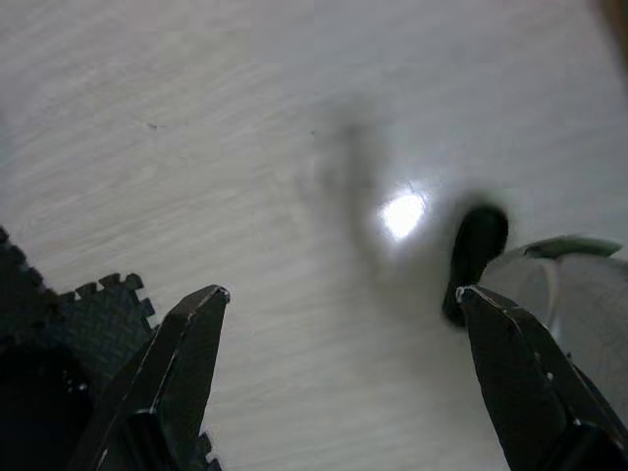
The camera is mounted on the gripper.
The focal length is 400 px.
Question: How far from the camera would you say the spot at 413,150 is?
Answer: 60.7 cm.

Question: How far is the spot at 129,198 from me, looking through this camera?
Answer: 66.9 cm.

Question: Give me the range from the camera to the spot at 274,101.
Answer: 62.2 cm.

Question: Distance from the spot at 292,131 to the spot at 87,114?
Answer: 35.3 cm.

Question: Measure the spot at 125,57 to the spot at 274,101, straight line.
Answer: 25.8 cm.

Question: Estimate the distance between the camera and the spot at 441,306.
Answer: 64.0 cm.

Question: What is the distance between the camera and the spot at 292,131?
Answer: 62.5 cm.

